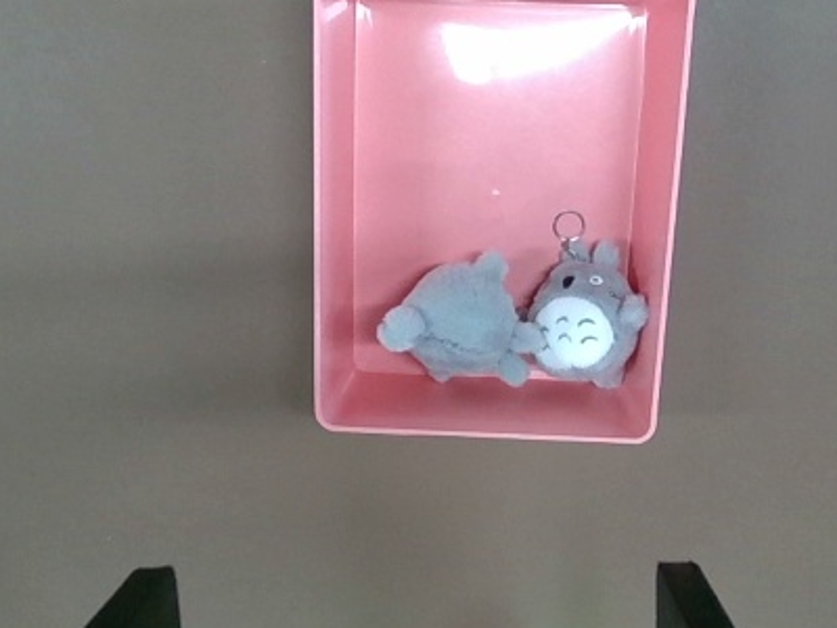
Give the lateral move that would center the gripper on the pink bin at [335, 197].

left by 83 mm

How far ahead along the tool axis is the pink bin from the TCP?

433 mm

